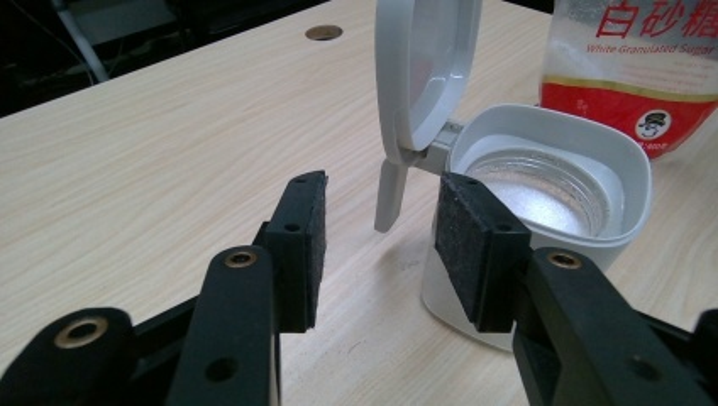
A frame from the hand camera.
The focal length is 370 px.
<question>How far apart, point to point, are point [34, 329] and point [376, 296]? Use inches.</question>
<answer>Around 8.1 in.</answer>
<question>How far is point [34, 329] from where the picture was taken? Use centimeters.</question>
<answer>I'd estimate 21.8 cm.</answer>
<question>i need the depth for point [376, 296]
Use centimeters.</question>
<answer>Its depth is about 22.4 cm.</answer>
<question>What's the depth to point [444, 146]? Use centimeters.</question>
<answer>It's 15.9 cm away.</answer>
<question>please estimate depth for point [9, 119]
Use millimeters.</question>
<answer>It's roughly 368 mm from the lens.</answer>
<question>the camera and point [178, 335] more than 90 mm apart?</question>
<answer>No</answer>
